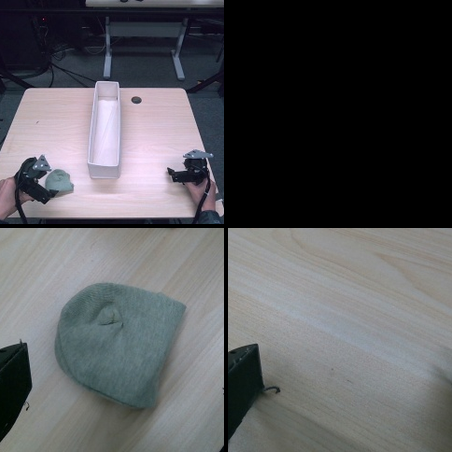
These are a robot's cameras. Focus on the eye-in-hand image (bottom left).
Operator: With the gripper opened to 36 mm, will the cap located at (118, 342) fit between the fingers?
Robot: No
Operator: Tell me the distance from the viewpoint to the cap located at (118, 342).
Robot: Roughly 143 mm
